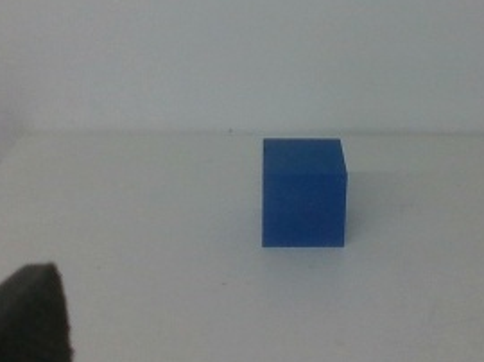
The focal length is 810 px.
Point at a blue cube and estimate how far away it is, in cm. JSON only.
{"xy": [303, 162], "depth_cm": 49.0}
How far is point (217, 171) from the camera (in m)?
0.60
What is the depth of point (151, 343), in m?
0.42
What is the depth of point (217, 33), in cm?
62.1
